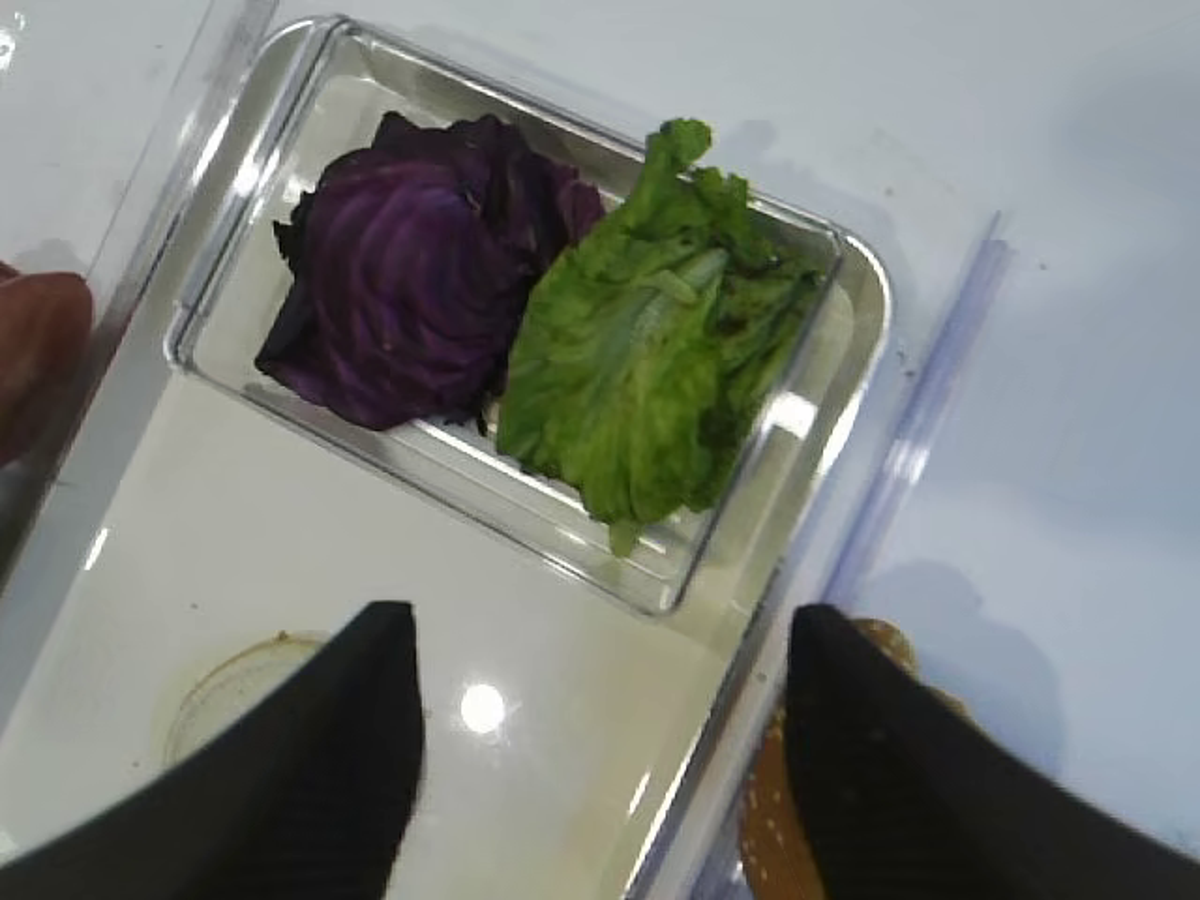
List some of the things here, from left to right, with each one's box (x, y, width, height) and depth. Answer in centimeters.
reddish brown object: [0, 262, 92, 203]; 34.8 cm
clear plastic tray: [167, 17, 722, 596]; 36.5 cm
purple cabbage: [255, 112, 349, 317]; 30.7 cm
green lettuce: [497, 120, 322, 435]; 30.6 cm
reddish brown object: [741, 619, 228, 281]; 24.5 cm

